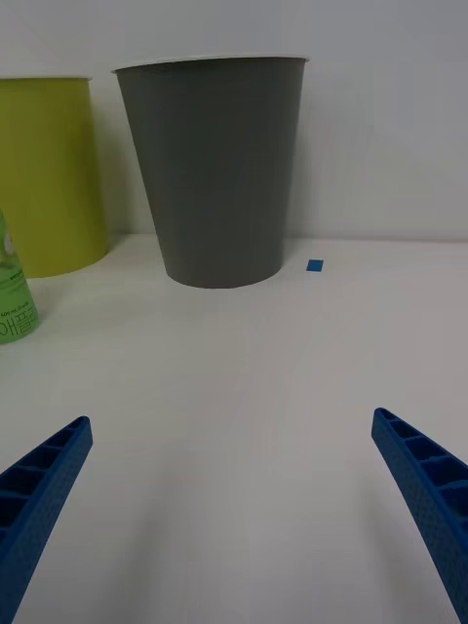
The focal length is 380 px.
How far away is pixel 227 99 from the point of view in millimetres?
340

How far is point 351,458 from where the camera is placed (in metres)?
0.239

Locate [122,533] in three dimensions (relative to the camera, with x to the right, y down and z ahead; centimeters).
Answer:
(-6.0, 11.9, 20.5)

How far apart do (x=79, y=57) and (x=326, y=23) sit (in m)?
0.334

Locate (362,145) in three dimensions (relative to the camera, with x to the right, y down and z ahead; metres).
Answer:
(0.174, -0.226, 0.512)

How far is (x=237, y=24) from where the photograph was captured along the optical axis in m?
0.471

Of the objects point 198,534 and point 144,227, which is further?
point 144,227

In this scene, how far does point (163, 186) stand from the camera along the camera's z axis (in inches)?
15.83

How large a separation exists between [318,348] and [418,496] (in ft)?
0.760

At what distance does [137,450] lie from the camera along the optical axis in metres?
0.253

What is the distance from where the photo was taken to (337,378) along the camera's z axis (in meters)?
0.304

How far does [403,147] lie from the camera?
50.3 centimetres

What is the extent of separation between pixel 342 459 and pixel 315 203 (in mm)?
417

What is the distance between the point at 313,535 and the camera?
198mm

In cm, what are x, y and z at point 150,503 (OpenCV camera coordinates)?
(-4.7, 11.0, 21.9)

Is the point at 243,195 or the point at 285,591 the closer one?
the point at 285,591

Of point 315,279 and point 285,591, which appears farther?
point 315,279

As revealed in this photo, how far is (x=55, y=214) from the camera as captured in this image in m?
0.476

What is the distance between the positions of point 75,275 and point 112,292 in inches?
3.50

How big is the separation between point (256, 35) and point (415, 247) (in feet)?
1.136

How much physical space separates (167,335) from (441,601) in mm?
276

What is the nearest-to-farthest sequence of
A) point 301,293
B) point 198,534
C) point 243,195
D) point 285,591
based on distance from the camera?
point 285,591, point 198,534, point 243,195, point 301,293

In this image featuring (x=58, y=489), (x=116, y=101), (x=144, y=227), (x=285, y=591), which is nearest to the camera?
(x=58, y=489)
